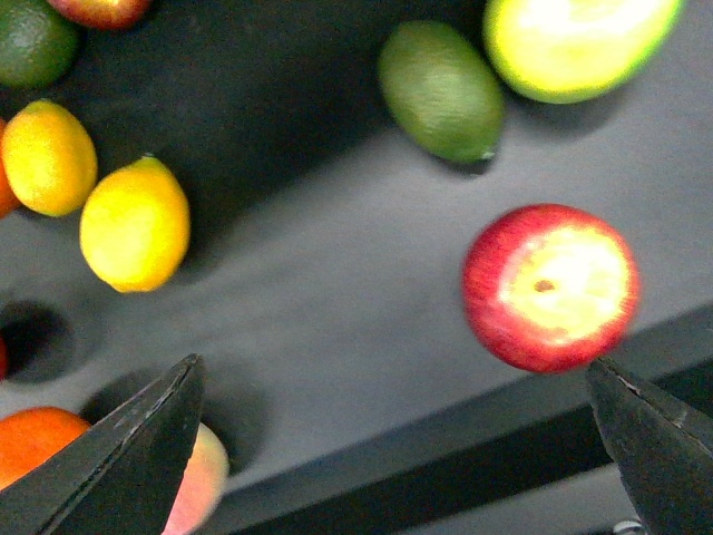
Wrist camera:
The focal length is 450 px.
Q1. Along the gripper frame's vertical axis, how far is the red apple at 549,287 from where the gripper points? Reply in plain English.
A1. It's 3.0 cm down in the gripper's frame.

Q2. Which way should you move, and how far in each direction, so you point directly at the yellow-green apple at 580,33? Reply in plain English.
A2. 8.6 cm right and 6.4 cm up.

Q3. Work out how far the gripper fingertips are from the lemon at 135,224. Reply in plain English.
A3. 23.2 cm in a straight line.

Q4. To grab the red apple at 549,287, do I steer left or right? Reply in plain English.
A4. The answer is right.

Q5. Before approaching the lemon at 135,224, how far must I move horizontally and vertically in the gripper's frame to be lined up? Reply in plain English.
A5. It's 14.6 cm left and 4.1 cm down.

